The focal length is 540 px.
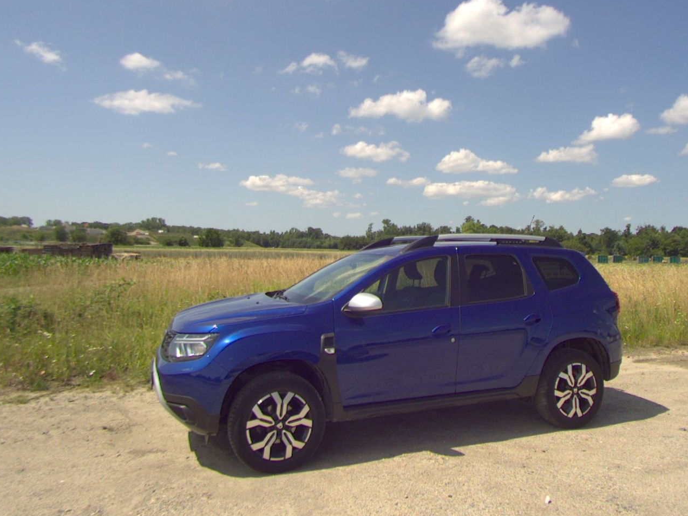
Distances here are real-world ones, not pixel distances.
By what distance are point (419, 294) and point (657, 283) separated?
30.1 feet

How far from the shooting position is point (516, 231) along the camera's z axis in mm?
4889

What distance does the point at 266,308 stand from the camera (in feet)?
13.2

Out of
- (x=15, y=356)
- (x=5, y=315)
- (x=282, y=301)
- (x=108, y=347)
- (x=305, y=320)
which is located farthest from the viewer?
(x=5, y=315)

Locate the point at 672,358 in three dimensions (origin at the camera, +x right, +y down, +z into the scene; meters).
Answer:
(5.06, 1.50, 8.06)

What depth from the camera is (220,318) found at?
388 cm

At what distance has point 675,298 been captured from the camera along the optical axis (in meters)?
10.5

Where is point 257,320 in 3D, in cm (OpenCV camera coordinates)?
(-61, 43, 386)

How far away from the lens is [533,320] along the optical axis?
14.9 feet

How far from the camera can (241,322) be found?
12.5ft

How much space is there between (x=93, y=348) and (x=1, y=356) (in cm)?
106

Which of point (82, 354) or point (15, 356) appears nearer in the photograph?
point (15, 356)

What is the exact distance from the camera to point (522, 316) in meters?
4.50

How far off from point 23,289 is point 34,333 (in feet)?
7.92

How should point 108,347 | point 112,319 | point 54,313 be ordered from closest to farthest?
point 108,347 < point 54,313 < point 112,319

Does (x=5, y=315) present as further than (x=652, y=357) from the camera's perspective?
No

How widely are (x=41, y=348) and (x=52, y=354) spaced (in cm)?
22

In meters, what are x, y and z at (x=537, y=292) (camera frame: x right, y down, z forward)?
(1.71, 0.29, 4.67)

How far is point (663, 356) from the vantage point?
322 inches

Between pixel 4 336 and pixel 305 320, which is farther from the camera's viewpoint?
pixel 4 336

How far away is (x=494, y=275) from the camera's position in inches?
241

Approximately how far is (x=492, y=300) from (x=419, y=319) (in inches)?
28.7

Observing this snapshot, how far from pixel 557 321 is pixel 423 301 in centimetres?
120
